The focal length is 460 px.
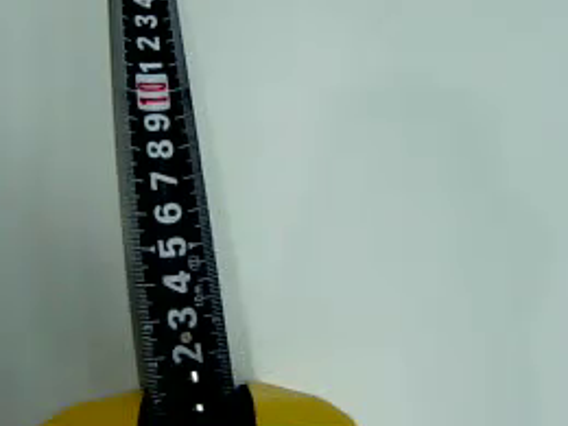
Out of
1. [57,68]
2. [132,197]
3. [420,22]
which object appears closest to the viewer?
[132,197]

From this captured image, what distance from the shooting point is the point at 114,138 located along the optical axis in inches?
5.57

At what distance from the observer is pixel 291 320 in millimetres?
138

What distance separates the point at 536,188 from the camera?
6.42 inches

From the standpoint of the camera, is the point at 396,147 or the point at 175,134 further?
the point at 396,147

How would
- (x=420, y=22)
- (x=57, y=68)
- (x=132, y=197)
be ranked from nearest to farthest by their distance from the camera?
(x=132, y=197)
(x=57, y=68)
(x=420, y=22)

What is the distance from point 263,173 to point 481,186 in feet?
0.265

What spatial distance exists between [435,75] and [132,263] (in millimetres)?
130

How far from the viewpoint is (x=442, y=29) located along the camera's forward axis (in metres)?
0.175

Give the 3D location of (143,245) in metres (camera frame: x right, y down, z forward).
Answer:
(-0.038, 0.009, 0.122)

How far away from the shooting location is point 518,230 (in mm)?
157

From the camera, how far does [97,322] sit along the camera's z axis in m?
0.129

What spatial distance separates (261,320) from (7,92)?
0.120 m

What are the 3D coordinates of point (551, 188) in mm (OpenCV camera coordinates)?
(109, -7, 164)

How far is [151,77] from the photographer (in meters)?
0.138

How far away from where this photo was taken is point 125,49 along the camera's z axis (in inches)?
5.48

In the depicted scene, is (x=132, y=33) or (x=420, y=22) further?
(x=420, y=22)

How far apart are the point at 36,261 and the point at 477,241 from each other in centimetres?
14.8

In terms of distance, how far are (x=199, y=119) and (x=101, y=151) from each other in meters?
0.035

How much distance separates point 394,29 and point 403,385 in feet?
0.429

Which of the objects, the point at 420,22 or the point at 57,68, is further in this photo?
the point at 420,22

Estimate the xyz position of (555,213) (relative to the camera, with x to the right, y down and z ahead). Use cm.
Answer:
(11.0, 0.2, 16.2)

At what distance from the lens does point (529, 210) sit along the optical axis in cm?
16.0
